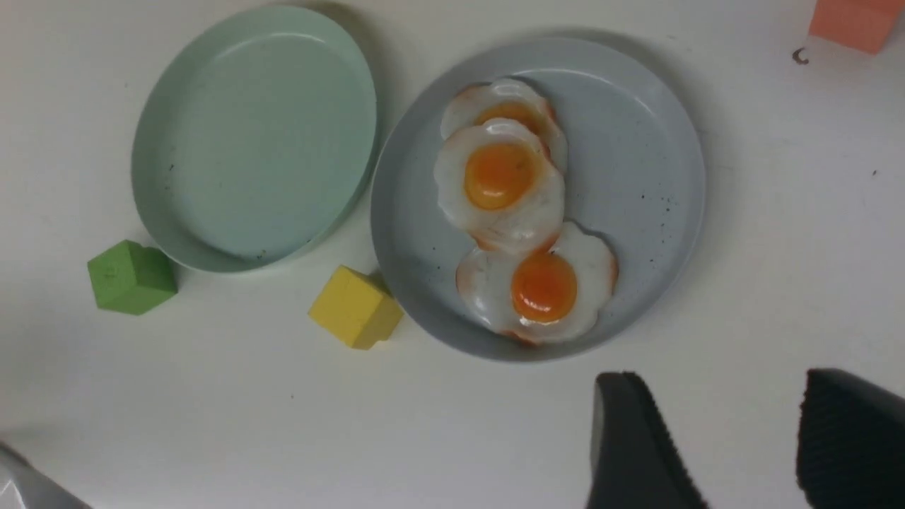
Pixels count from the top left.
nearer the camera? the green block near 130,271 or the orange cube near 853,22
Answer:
orange cube
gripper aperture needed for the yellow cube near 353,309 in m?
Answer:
0.046
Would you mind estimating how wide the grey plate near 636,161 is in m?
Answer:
0.186
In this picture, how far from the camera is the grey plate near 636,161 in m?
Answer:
0.353
